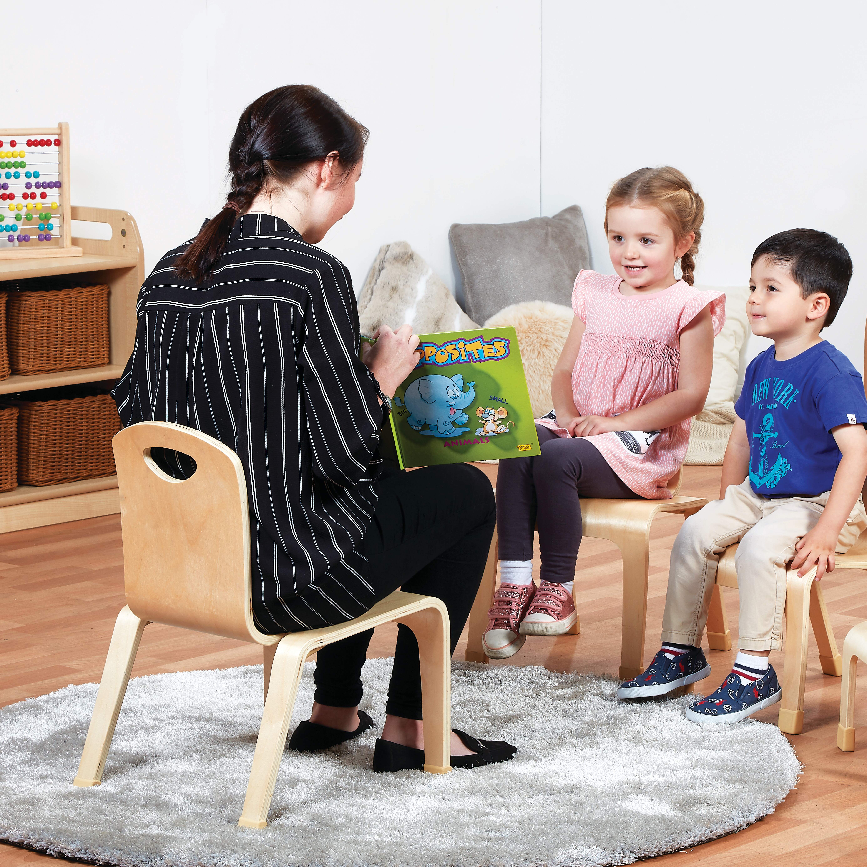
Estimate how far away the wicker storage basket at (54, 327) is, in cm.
679.5
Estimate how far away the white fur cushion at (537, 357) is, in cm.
848.0
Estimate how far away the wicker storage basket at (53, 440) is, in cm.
685.7
